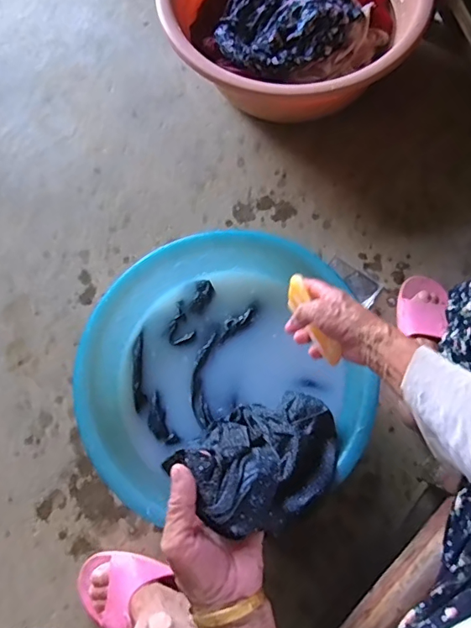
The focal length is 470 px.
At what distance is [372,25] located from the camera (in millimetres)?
818

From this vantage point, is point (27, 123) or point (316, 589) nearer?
point (316, 589)

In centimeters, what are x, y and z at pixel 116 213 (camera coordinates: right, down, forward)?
(-21.2, -18.0, 85.2)

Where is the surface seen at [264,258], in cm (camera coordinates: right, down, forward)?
(4.2, -8.2, 69.0)

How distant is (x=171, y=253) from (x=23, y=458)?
0.38 meters

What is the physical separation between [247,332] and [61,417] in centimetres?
32.0

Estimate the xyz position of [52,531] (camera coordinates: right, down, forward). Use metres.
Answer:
(-0.261, 0.311, 0.715)

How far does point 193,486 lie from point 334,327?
0.21 metres

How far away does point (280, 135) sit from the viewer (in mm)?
869

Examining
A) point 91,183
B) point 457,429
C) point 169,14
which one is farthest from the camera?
point 91,183

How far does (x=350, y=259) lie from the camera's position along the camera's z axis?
0.79 meters

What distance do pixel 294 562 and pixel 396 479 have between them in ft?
0.60

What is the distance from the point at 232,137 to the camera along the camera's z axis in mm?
881

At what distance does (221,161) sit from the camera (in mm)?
857

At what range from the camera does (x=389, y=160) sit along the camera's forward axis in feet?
2.68

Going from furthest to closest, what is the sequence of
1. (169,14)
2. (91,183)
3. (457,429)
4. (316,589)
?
(91,183), (169,14), (316,589), (457,429)

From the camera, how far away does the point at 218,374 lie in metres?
0.70

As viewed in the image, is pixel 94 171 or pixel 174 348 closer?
pixel 174 348

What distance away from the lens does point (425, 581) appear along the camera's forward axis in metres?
0.45

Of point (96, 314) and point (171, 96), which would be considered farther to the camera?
point (171, 96)

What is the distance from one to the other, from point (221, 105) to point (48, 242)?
1.339ft

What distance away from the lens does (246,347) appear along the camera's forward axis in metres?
0.70

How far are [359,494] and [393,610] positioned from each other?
247 mm
